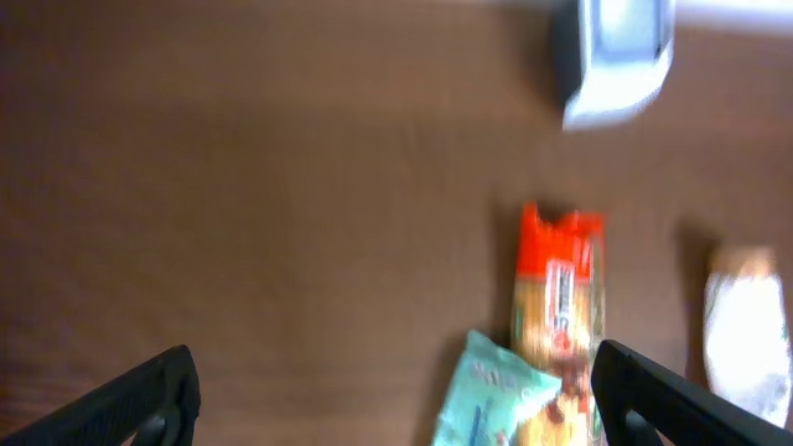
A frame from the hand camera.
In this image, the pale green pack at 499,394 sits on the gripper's right.
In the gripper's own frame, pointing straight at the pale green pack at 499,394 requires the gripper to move down.
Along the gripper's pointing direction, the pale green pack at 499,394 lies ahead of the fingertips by 6.3 in.
